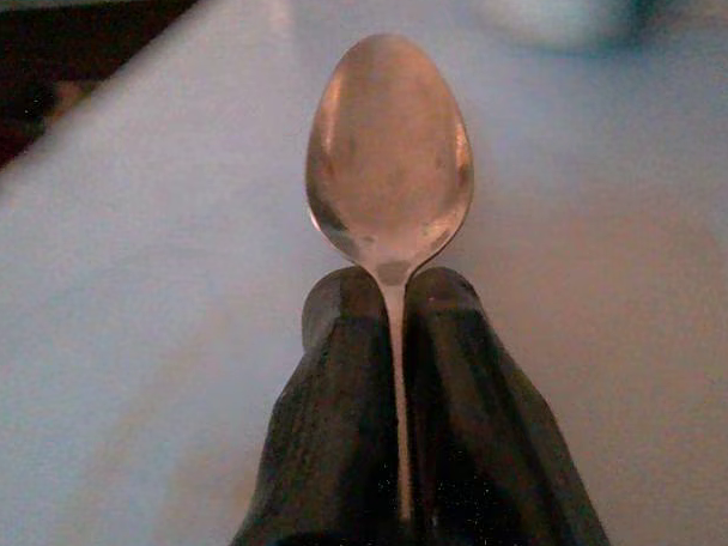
- For this image, determine the depth of the surface at [236, 393].
- 11.4 centimetres
- For this image, determine the depth of the surface at [76, 350].
- 13.3 centimetres
- For this image, determine the depth of the surface at [384, 116].
- 11.6 centimetres
